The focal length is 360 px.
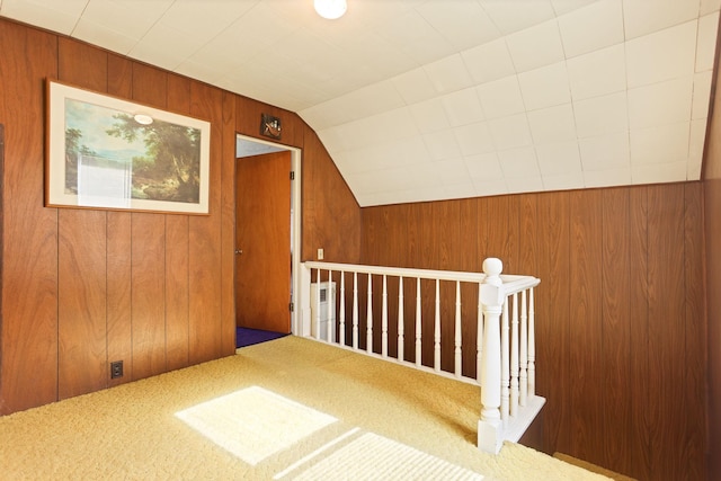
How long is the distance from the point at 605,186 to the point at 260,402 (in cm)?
281

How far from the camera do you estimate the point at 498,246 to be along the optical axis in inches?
128

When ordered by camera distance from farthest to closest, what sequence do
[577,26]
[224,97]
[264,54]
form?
1. [224,97]
2. [264,54]
3. [577,26]

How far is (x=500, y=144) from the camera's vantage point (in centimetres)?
282

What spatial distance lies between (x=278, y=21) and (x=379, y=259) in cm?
261

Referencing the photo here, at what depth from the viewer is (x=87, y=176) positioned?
87.2 inches

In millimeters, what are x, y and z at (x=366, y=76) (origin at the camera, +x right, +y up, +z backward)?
(46, 1217, -2688)

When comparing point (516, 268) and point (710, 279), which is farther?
point (516, 268)

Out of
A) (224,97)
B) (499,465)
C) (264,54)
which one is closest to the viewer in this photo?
(499,465)

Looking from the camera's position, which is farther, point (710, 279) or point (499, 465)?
point (710, 279)

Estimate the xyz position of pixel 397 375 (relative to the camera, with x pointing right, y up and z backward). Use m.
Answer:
(0.25, -0.93, -2.51)

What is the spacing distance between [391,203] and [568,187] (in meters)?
1.70

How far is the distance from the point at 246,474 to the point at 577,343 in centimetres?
258

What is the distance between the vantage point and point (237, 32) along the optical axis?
6.98 ft

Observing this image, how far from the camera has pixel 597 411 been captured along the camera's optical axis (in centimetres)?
276

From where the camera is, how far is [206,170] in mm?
2785

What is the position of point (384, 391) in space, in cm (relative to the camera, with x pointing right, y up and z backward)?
(15, -94, -225)

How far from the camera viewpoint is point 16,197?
2006mm

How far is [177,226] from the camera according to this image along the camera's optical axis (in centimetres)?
265

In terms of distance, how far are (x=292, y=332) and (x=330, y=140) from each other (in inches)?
76.7

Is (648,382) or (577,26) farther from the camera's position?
(648,382)

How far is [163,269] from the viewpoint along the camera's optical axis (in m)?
2.58

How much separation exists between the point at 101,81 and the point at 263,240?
1.88 metres
